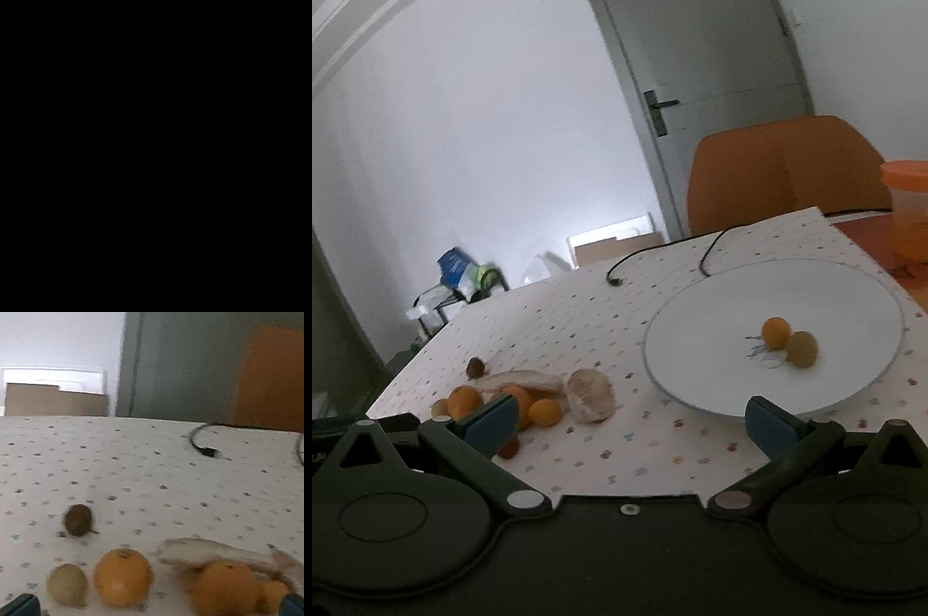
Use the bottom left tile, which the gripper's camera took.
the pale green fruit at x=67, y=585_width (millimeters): 27
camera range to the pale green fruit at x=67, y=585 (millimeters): 242
